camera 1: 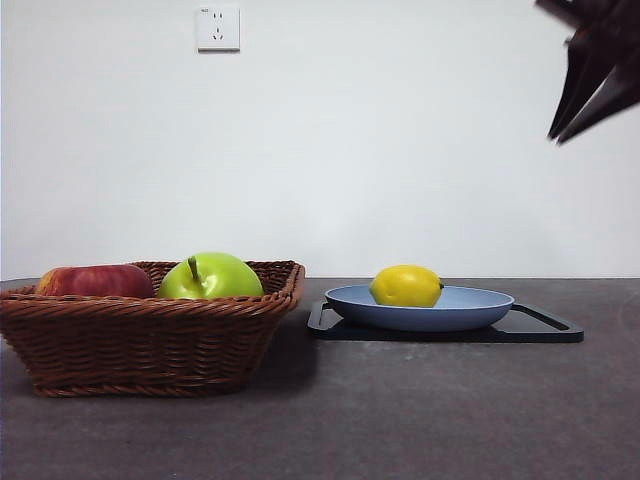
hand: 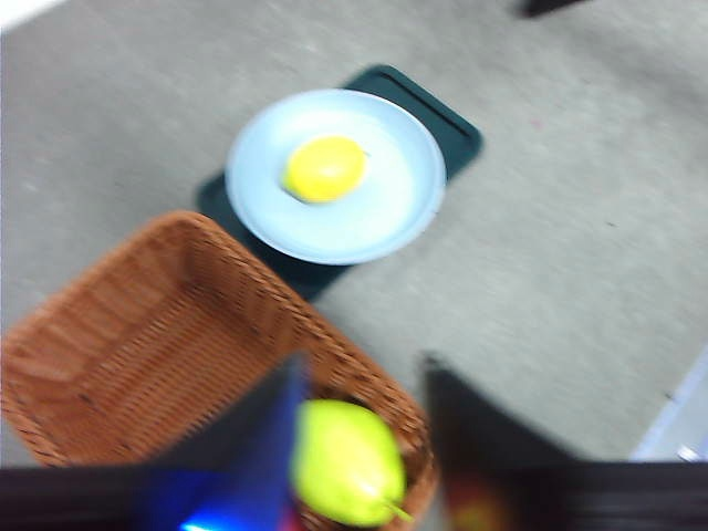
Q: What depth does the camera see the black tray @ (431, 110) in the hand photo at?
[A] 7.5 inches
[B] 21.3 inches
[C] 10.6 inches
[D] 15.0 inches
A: [B] 21.3 inches
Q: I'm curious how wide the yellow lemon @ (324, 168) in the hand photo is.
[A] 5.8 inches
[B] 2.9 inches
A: [B] 2.9 inches
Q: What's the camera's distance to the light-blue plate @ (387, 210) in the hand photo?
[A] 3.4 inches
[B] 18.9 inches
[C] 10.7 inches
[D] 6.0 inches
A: [B] 18.9 inches
